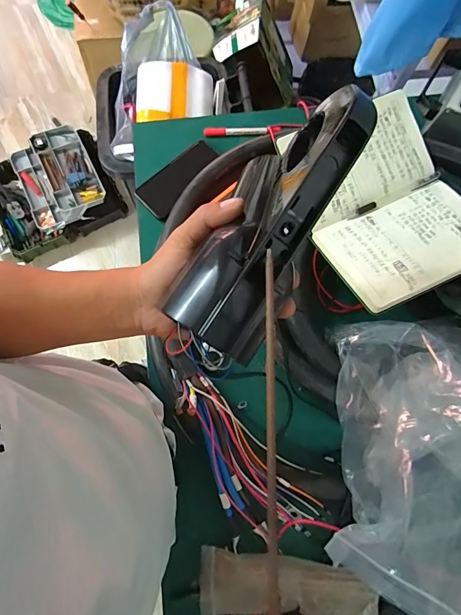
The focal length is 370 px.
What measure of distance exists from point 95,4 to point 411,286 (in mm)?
1725

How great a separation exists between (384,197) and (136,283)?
416 millimetres

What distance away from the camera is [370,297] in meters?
0.48

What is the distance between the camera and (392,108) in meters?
0.55

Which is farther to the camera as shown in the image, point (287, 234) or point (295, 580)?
point (295, 580)

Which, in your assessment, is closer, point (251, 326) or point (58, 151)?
point (251, 326)

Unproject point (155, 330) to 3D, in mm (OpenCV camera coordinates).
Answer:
(-64, 18, 302)

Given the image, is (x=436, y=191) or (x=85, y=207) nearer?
(x=436, y=191)

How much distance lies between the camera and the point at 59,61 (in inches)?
62.54

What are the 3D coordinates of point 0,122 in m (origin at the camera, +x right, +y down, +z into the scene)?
(-1.065, -0.860, 1.556)

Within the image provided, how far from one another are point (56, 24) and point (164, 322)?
225.7 cm

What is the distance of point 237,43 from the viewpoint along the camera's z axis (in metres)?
1.07

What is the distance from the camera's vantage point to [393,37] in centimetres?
64.9

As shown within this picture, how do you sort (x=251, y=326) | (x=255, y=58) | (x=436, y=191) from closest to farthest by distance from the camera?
(x=251, y=326) < (x=436, y=191) < (x=255, y=58)

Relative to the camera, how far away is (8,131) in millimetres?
1565

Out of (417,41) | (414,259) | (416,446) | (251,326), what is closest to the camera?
(251,326)

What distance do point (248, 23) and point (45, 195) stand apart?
90.7cm

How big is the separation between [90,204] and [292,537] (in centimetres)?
121.3

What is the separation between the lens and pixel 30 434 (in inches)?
8.93

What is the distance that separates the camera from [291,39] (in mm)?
1591

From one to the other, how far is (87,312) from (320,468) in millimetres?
392

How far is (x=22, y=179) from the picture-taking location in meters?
1.35

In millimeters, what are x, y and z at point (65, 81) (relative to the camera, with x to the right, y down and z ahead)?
(-772, -1054, 1592)
